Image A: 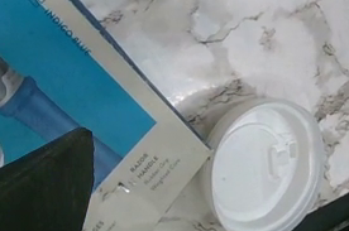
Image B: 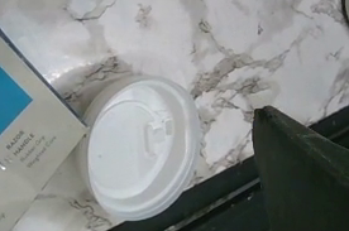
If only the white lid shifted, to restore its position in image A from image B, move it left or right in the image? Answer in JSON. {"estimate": "right"}
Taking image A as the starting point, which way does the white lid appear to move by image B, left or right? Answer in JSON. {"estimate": "left"}
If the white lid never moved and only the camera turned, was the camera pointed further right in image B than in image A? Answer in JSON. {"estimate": "yes"}
